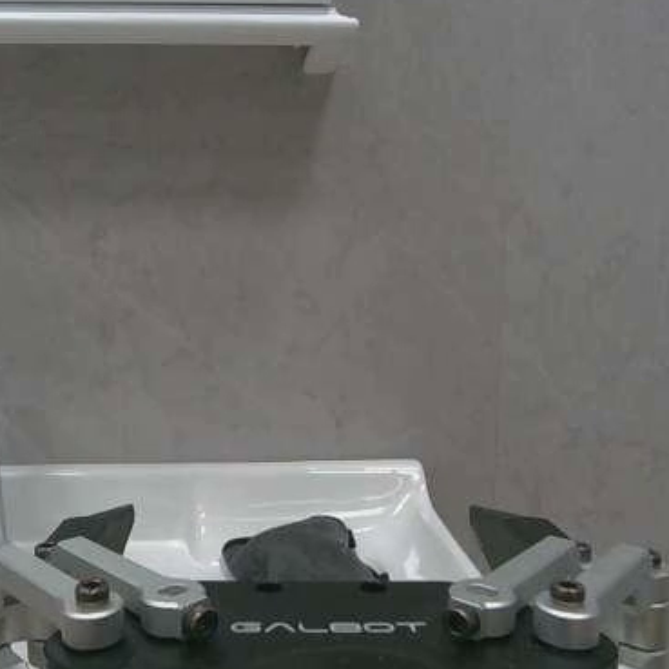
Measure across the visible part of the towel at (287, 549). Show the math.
Actual size ~ 10.9 cm
Opposite edges: (223, 549), (356, 549)
Apparent size = 356 - 223 = 133 px
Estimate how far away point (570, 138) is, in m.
0.61
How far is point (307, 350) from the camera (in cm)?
63.8
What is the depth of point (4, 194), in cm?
60.7
